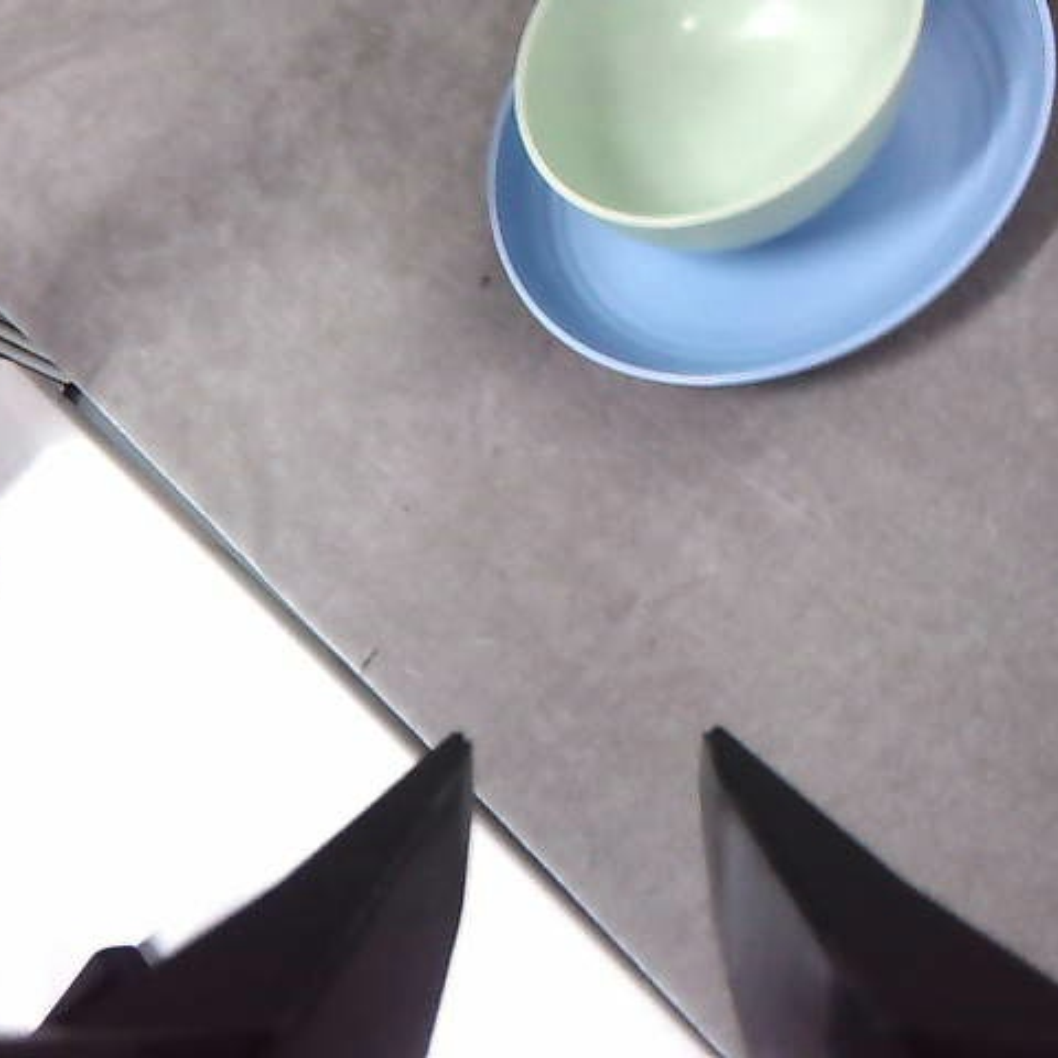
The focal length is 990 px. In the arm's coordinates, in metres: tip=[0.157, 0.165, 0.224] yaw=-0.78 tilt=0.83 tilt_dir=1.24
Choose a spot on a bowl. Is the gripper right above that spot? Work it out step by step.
Bowl: at (699, 122)
Spot straight below the gripper: (868, 844)
Error right in the image ~ -0.036 m
Error up in the image ~ 0.267 m
Image right, in the arm's axes = (cos(yaw), sin(yaw)) = (cos(-0.78), sin(-0.78)) = (0.711, -0.703)
Image up, in the arm's axes = (-sin(yaw), cos(yaw)) = (0.703, 0.711)
Move = error right * image right + error up * image up = -0.036 * (0.711, -0.703) + 0.267 * (0.703, 0.711) = (0.162, 0.215) m
New position = tip + move = (0.157, 0.165) + (0.162, 0.215) = (0.319, 0.380) m
Length of the move = sqrt(0.162**2 + 0.215**2) = 0.269 m
Lined up (within 0.02 m)? 0.269 >= 0.02, so no
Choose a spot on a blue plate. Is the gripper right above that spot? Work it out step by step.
Blue plate: at (757, 314)
Spot straight below the gripper: (868, 844)
Error right in the image ~ -0.020 m
Error up in the image ~ 0.180 m
Image right, in the arm's axes = (cos(yaw), sin(yaw)) = (cos(-0.78), sin(-0.78)) = (0.711, -0.703)
Image up, in the arm's axes = (-sin(yaw), cos(yaw)) = (0.703, 0.711)
Move = error right * image right + error up * image up = -0.020 * (0.711, -0.703) + 0.180 * (0.703, 0.711) = (0.112, 0.142) m
New position = tip + move = (0.157, 0.165) + (0.112, 0.142) = (0.269, 0.307) m
Length of the move = sqrt(0.112**2 + 0.142**2) = 0.181 m
Lined up (within 0.02 m)? 0.181 >= 0.02, so no
